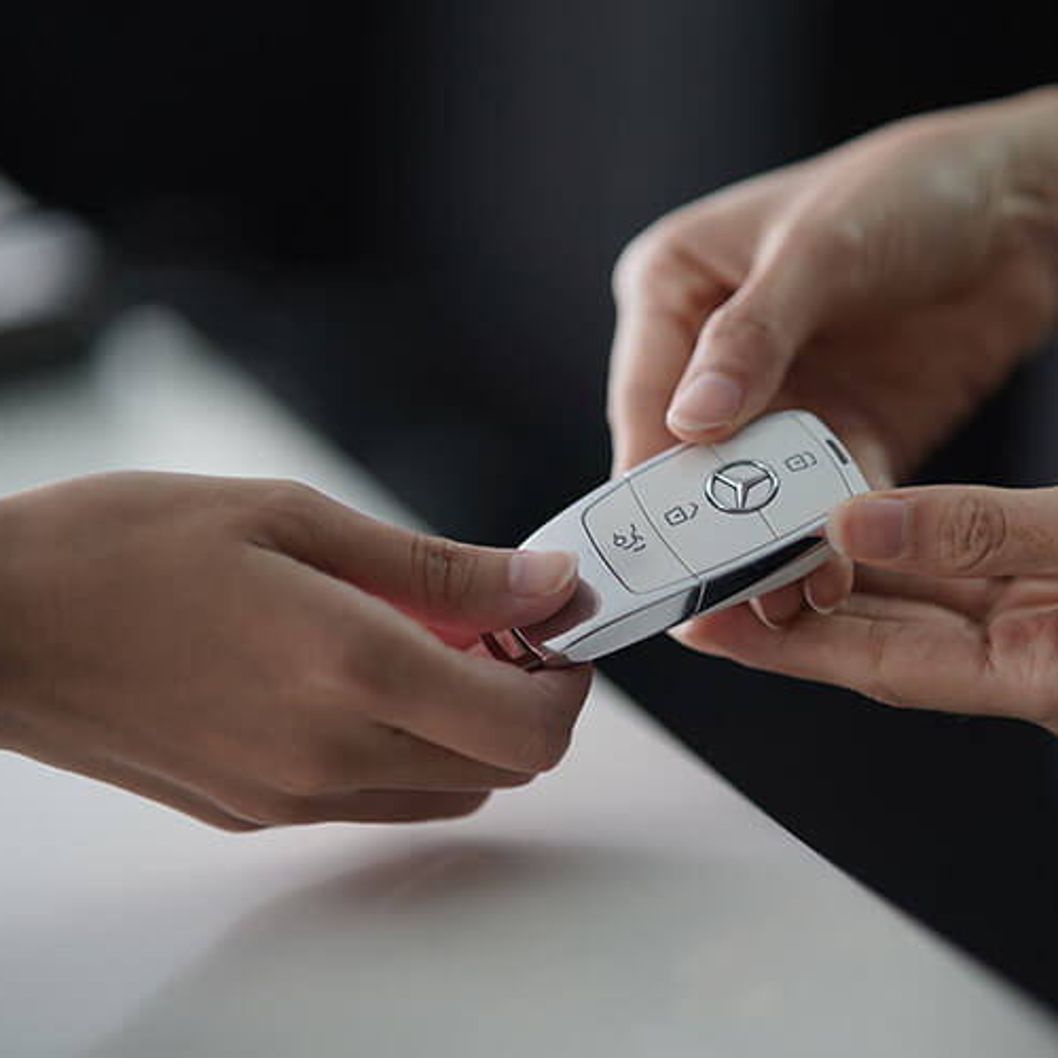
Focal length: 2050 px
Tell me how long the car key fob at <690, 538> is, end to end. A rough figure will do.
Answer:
7 cm.
